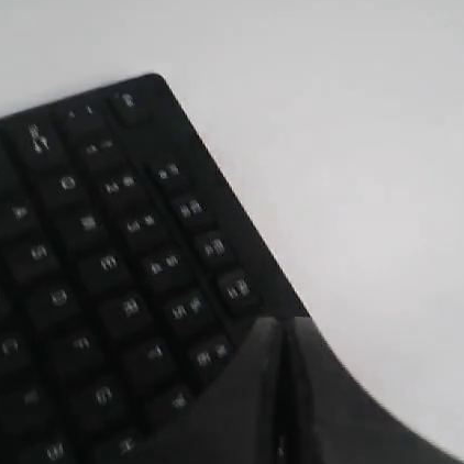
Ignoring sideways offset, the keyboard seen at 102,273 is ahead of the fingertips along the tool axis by 0.073m.
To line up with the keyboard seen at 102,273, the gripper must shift left.
